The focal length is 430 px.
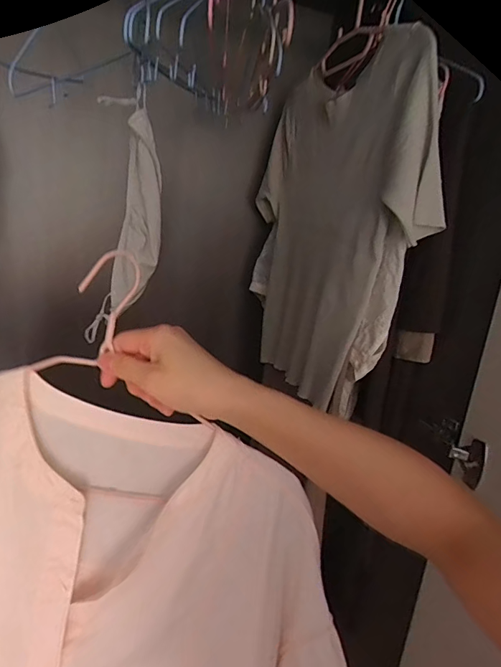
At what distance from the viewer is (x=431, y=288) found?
0.642m

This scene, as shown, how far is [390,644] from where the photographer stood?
769 mm

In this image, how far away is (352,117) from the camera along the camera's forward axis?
2.192 ft

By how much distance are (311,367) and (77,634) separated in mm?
483

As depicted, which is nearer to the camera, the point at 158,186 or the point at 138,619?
the point at 138,619

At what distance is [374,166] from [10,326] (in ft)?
2.622

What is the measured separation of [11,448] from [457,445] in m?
0.498

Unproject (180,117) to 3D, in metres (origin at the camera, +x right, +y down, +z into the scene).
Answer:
(-0.143, -0.440, 0.881)

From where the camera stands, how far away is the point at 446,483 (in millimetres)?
358

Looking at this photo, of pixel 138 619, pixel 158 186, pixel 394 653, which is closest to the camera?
pixel 138 619

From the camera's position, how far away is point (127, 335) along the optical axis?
1.275ft

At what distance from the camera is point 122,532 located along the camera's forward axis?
15.29 inches

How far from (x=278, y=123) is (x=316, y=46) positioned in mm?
152

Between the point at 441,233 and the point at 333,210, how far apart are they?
18.2 centimetres

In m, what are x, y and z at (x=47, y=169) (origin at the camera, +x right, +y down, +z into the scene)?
(-0.413, -0.333, 0.878)

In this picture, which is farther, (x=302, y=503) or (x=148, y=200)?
(x=148, y=200)

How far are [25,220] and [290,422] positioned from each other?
0.774 m

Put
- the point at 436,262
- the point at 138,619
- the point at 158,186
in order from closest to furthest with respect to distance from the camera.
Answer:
the point at 138,619 < the point at 158,186 < the point at 436,262

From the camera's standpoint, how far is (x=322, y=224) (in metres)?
0.718

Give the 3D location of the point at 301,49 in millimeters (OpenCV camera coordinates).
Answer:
(96, -531, 808)

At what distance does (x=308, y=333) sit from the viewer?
2.442 feet

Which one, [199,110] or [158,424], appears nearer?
[158,424]

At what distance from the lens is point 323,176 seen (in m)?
0.732
